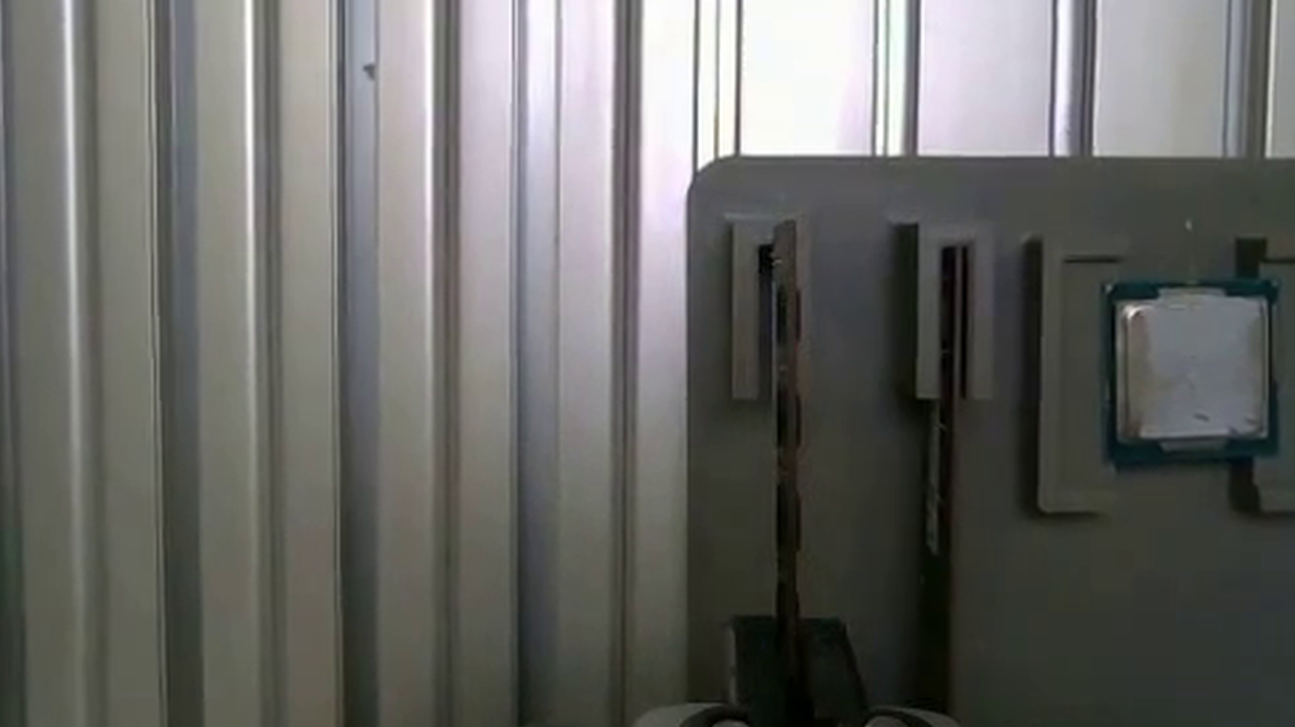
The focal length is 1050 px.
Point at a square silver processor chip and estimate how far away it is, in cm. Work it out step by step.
Location: (1190, 343)
Endpoints: (1115, 367), (1269, 367)
Size in the image = 1269 - 1115 = 154 px
Real size: about 3.3 cm
Depth = focal length * real size / size in the image = 1050 * 3.3 / 154 = 22.5 cm
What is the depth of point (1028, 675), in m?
0.232
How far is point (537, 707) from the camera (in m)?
0.238
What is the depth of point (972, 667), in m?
0.231
